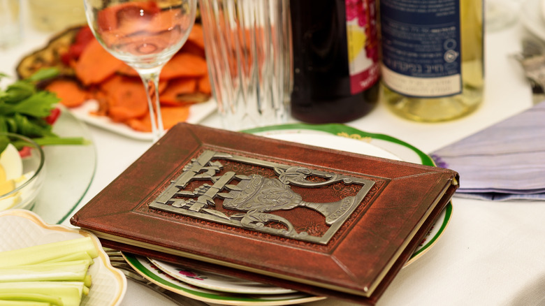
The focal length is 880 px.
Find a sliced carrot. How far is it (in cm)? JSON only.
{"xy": [167, 118], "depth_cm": 85.6}
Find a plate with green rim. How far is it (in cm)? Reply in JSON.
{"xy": [325, 140], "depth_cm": 74.2}
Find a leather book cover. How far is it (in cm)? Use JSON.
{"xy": [272, 210], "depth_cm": 62.7}
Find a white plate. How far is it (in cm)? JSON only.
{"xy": [218, 281], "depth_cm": 60.6}
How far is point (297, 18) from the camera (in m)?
0.79
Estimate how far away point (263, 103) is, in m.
0.84
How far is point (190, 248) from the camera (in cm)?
59.9
